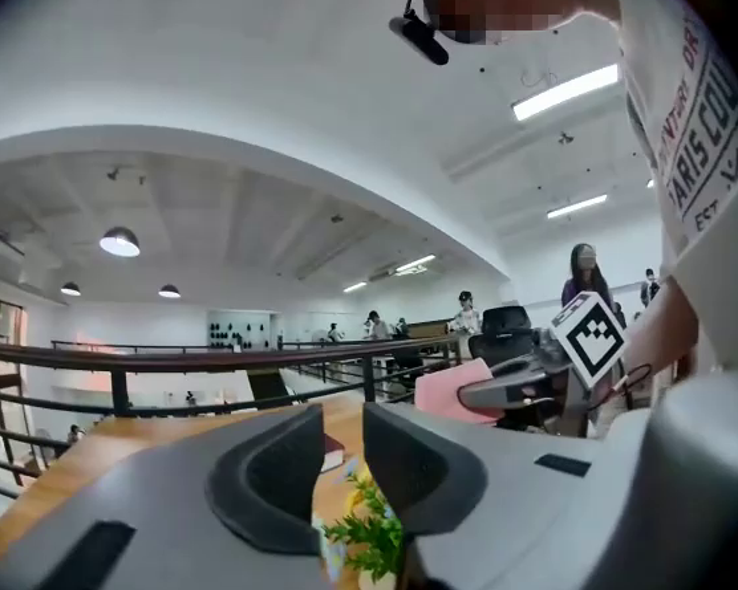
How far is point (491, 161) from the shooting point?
2.564 metres

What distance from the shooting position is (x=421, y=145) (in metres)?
2.492

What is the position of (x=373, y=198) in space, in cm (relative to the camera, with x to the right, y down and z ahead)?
(4.8, -77.7, 153.5)

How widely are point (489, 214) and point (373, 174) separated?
11.401ft

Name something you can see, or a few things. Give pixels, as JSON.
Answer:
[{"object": "plant", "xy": [368, 531]}]

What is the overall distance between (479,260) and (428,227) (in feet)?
5.285

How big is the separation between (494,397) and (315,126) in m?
1.816

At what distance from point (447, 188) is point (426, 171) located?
549mm

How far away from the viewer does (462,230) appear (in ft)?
8.734

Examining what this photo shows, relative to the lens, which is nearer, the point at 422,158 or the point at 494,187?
the point at 422,158

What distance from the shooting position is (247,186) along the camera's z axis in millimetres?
2801

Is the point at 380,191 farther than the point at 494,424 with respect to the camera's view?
Yes

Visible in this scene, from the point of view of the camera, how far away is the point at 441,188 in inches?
100.02

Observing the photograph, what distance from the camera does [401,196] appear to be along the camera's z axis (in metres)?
1.741

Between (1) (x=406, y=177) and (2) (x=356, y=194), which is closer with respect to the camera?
(2) (x=356, y=194)

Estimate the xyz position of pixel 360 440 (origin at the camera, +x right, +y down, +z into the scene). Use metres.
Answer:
(-0.014, 0.388, 0.457)

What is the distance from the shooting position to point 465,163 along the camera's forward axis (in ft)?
8.881

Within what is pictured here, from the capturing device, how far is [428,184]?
225.9cm
